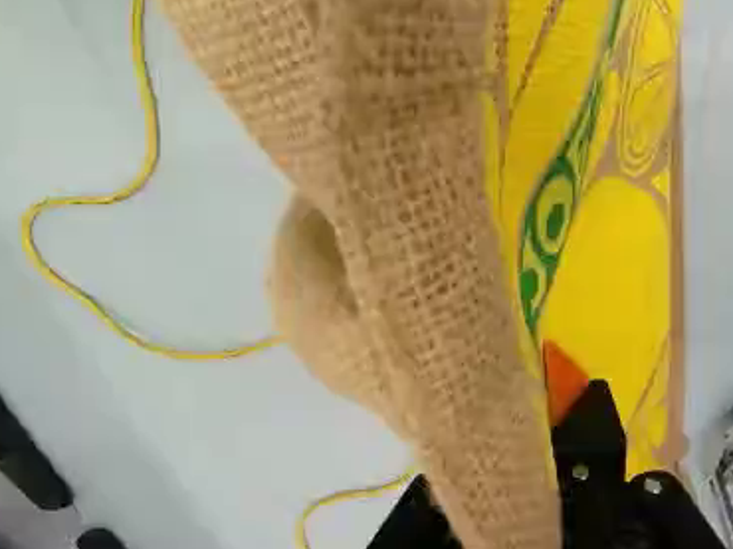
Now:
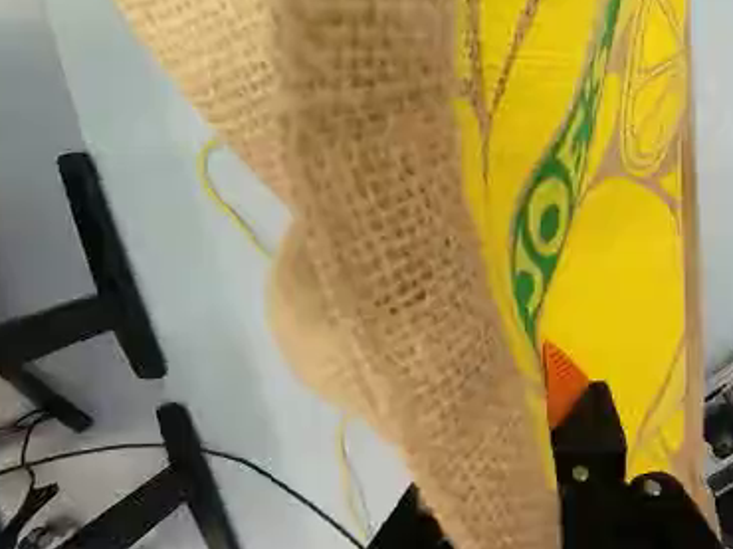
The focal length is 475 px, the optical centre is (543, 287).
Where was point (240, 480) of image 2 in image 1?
out of view
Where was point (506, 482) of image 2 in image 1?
moved
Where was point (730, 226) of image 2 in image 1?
out of view
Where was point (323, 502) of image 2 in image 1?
out of view
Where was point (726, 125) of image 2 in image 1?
[728, 63]
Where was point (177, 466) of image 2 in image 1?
out of view
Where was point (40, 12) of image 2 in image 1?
out of view
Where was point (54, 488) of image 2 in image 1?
out of view
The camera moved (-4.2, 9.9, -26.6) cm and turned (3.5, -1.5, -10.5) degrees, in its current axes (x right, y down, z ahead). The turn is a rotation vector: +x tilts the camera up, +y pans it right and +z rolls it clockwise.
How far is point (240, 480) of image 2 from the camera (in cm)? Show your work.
In image 1: out of view, so can't triangulate
Estimated depth ≈ 135.2 cm
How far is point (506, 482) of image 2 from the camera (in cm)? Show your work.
In image 1: it moved, so can't triangulate
Estimated depth ≈ 9.3 cm
